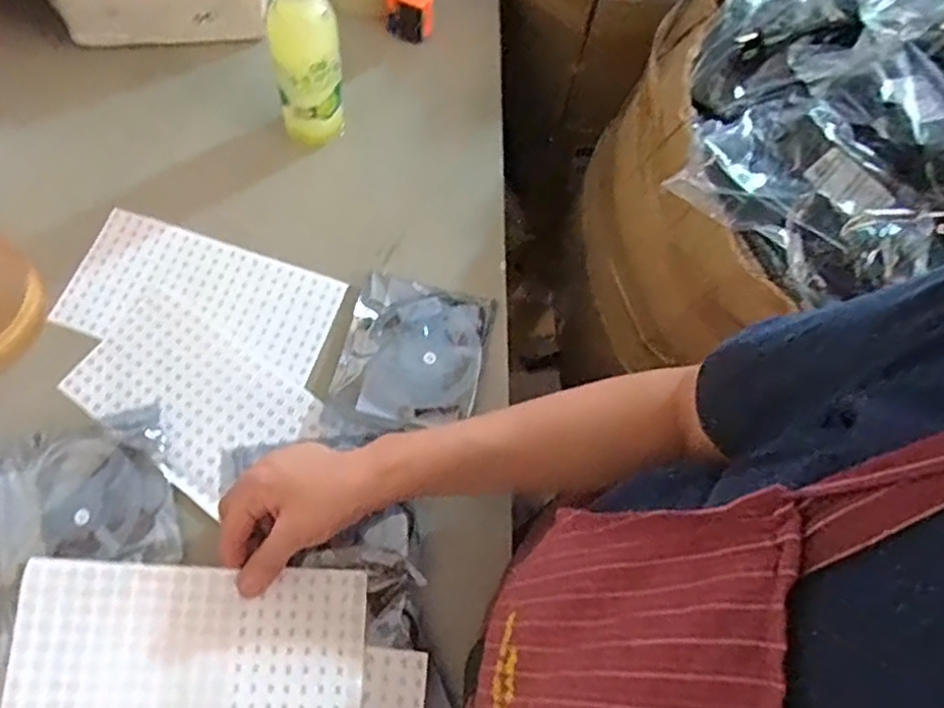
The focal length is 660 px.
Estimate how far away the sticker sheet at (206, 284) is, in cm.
59.4
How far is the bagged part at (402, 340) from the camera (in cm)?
57.2
